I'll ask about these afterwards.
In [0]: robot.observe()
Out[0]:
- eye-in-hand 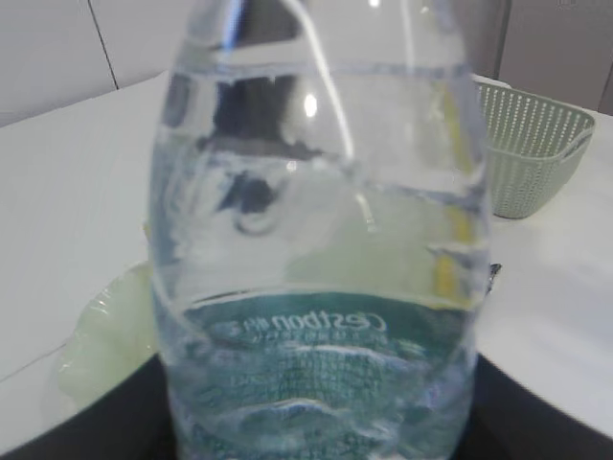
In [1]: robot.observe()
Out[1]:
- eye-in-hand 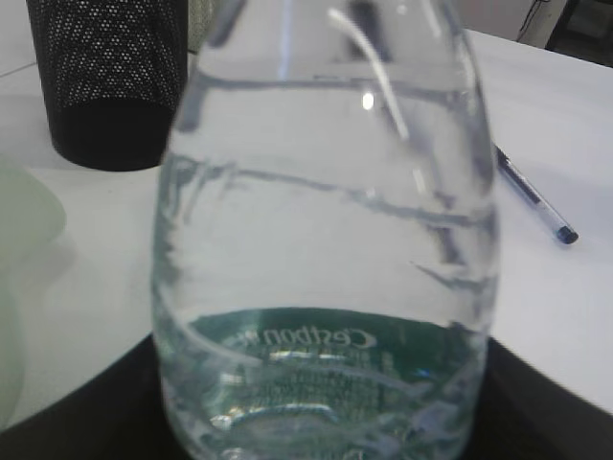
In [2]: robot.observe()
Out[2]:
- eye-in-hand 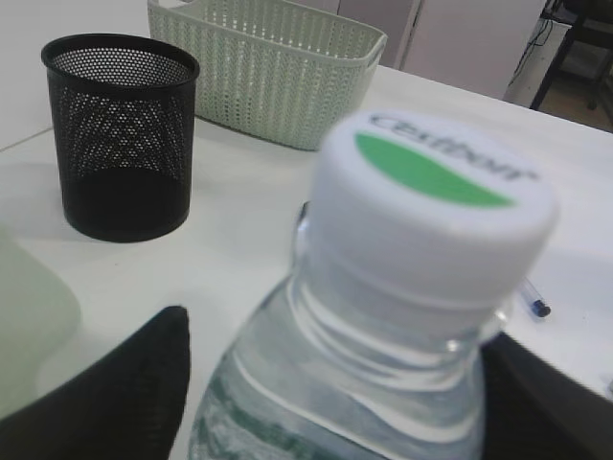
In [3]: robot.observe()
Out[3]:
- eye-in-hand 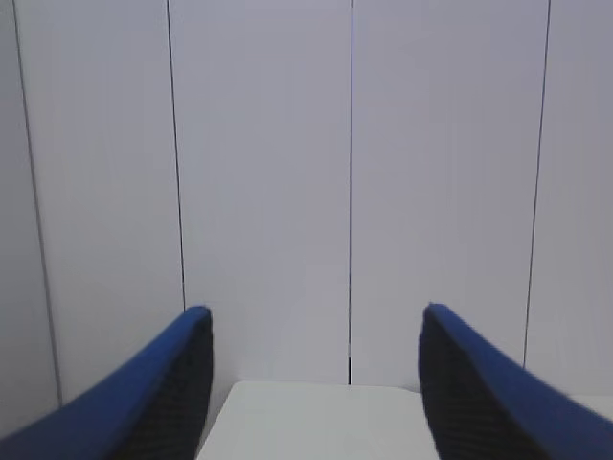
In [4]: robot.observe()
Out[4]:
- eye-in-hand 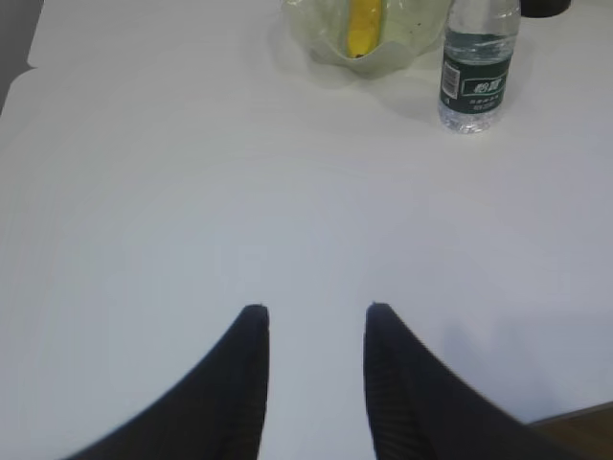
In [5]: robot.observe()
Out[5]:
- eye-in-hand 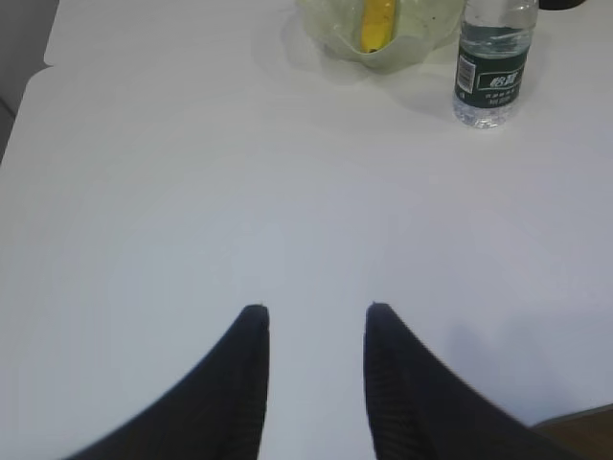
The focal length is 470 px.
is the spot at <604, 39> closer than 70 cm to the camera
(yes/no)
yes
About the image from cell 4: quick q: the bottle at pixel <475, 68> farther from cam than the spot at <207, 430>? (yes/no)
yes
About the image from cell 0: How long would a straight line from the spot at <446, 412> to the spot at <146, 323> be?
roughly 39.6 cm
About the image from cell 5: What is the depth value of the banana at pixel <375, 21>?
roughly 54.6 cm
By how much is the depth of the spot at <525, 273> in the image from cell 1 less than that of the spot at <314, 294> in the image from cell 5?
12.5 cm
